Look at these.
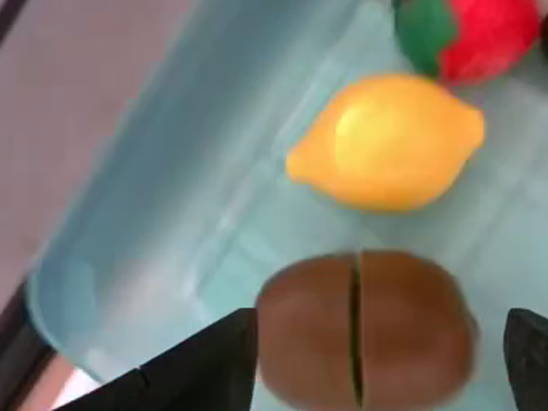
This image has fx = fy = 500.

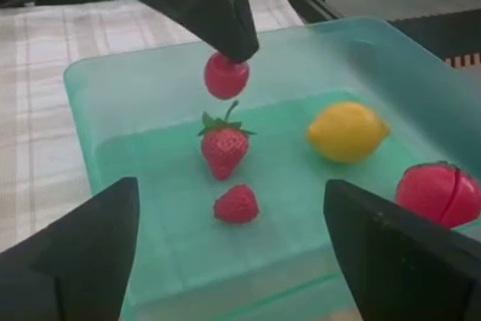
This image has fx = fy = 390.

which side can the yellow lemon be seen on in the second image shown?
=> right
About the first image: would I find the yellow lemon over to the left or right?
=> right
